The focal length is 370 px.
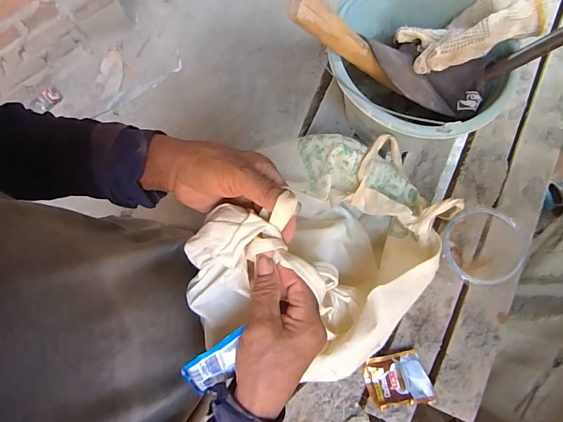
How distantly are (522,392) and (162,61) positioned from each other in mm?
1715

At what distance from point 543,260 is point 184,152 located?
48.65 inches

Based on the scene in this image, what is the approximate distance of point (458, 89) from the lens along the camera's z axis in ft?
1.521

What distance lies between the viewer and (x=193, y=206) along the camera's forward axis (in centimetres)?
37.6

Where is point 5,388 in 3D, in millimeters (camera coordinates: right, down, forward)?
(-142, 91, 197)

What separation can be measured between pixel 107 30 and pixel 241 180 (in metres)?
1.562

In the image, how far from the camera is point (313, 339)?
315 millimetres

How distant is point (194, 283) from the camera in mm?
389

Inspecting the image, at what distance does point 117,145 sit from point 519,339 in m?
0.978

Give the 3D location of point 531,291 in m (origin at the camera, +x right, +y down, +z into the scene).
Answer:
(0.708, 0.228, 1.008)

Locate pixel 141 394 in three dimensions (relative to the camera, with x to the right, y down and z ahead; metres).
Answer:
(-0.110, 0.146, 0.298)

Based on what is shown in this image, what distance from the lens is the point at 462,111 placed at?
47.4 cm

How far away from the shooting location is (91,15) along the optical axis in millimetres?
1443

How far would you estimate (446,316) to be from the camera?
542 mm

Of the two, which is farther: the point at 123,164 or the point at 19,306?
the point at 123,164

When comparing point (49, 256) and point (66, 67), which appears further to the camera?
point (66, 67)

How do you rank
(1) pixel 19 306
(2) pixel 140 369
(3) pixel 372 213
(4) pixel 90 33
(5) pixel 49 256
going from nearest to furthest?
1. (1) pixel 19 306
2. (5) pixel 49 256
3. (2) pixel 140 369
4. (3) pixel 372 213
5. (4) pixel 90 33

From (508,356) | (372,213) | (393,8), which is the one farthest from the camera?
(508,356)

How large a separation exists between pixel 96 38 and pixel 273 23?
0.733 metres

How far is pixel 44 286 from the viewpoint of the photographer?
23.8 cm

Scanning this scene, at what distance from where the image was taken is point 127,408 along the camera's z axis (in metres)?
0.277

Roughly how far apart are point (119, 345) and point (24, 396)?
85 millimetres
